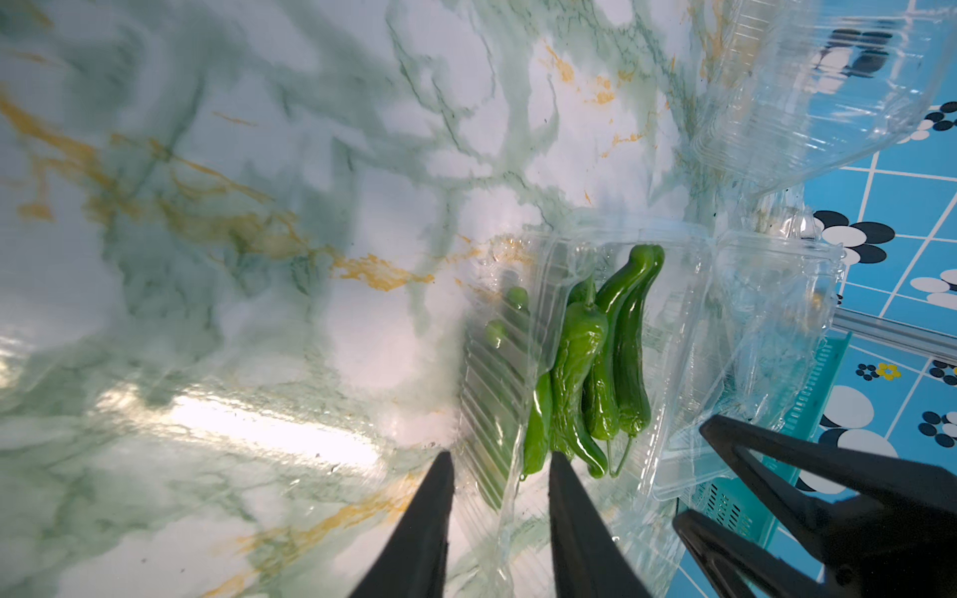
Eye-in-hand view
Would the peppers near <588, 354> remain out ahead of the end effector after it moves 100 mm forward? No.
Left or right of the claw is the peppers near <588, 354>? Pretty sure it's right.
